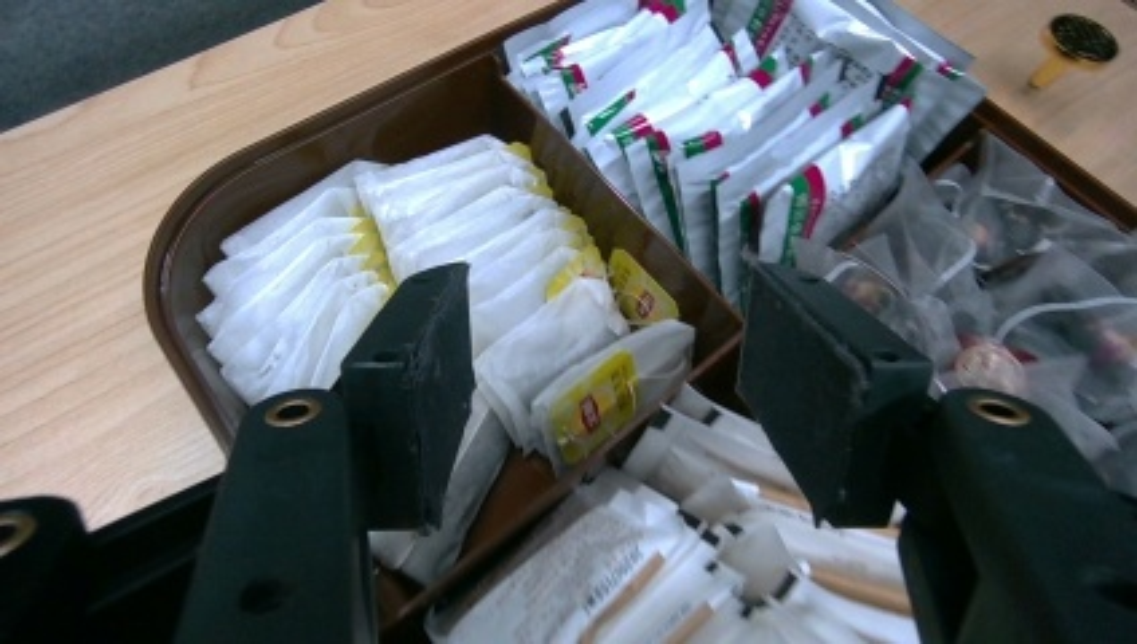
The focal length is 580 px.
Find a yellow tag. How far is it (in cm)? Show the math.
Position in the image: (593, 409)
Endpoints: (555, 438), (634, 379)
Size in the image = sqrt((634 - 555)^2 + (438 - 379)^2) = 99 px
Actual size ≈ 2.9 cm
Distance from the camera = focal length * actual size / size in the image = 580 * 2.9 / 99 = 17.0 cm
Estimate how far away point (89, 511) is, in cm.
17.8
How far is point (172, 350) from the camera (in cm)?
13.8
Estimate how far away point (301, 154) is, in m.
0.176
